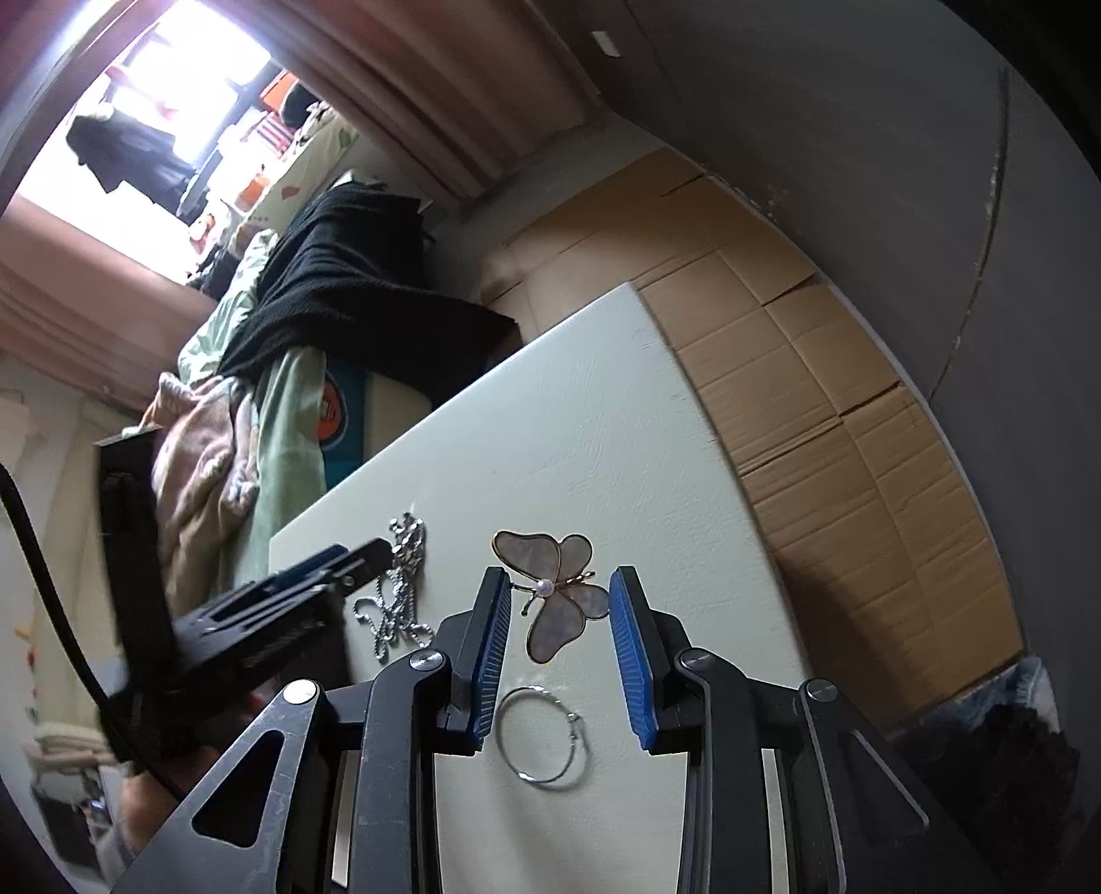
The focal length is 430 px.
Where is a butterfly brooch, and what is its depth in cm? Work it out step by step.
Location: (561, 592)
Endpoints: (537, 534), (573, 640)
Apparent size = √((573 - 537)² + (640 - 534)²) = 112 px
True size ≈ 3.6 cm
Depth = focal length × true size / apparent size = 430 × 3.6 / 112 = 13.8 cm
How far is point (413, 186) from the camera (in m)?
1.161
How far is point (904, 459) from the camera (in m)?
0.446
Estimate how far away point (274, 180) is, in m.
1.042
